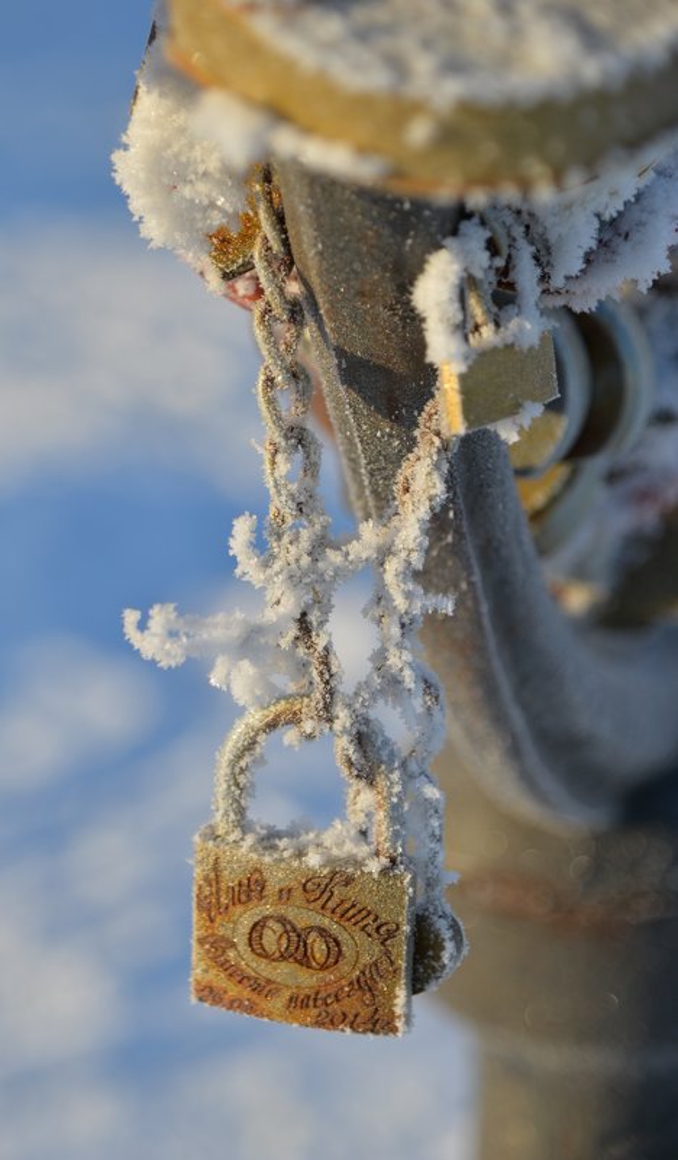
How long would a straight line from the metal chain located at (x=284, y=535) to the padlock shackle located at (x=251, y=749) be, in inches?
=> 1.9 in
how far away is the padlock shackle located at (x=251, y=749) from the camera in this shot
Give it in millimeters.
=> 387 mm
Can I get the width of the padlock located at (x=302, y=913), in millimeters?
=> 51 mm
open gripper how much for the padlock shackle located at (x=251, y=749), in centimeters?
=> 4.1 cm
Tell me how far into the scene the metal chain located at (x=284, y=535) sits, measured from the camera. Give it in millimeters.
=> 372 mm
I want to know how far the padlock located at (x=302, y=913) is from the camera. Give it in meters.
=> 0.388 m
